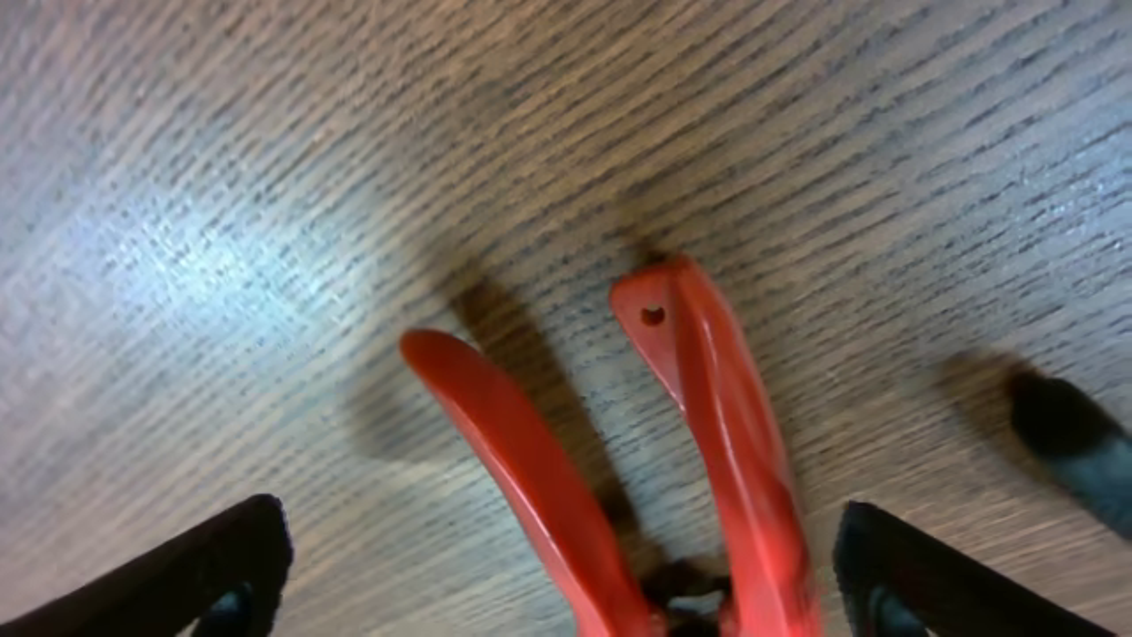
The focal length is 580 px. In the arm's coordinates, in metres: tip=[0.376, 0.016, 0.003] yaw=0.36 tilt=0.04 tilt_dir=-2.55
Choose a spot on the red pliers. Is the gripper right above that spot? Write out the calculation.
Red pliers: at (665, 299)
Where the gripper would land: (560, 520)
Error right in the image ≈ 0.015 m
Error up in the image ≈ 0.037 m
Image right, in the arm's axes = (cos(yaw), sin(yaw)) = (cos(0.36), sin(0.36)) = (0.936, 0.352)
Image up, in the arm's axes = (-sin(yaw), cos(yaw)) = (-0.352, 0.936)
Move = error right · image right + error up · image up = 0.015 · (0.936, 0.352) + 0.037 · (-0.352, 0.936) = (0.001, 0.040) m
Goal = tip + move = (0.376, 0.016) + (0.001, 0.040) = (0.377, 0.056) m
Distance to move = √(0.001² + 0.040²) = 0.040 m
Lined up (within 0.02 m)? 0.040 ≥ 0.02, so no
